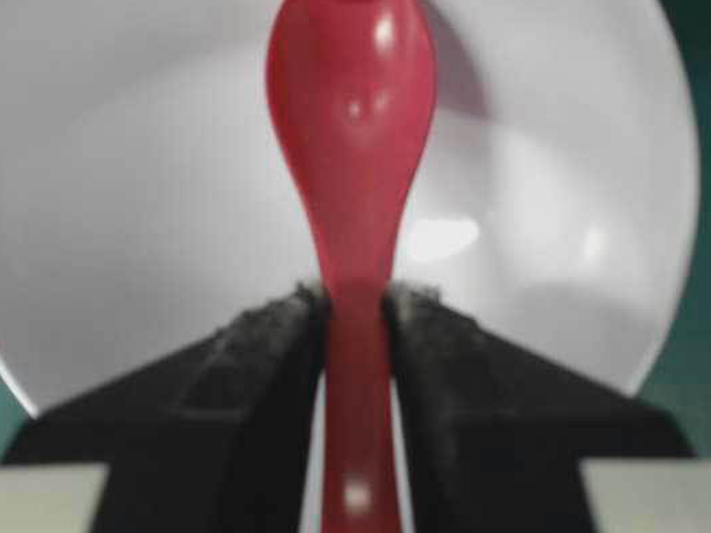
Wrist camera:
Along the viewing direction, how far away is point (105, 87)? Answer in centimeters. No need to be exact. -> 21 cm
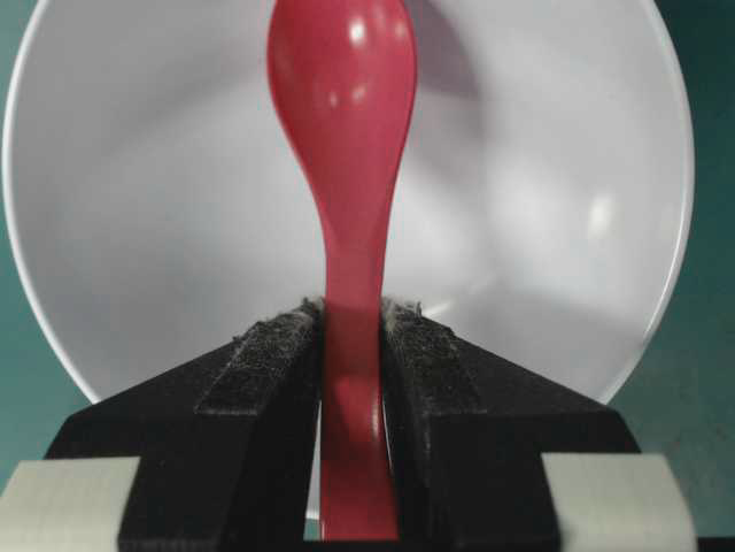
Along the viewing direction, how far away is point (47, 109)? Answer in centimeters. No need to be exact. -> 18 cm
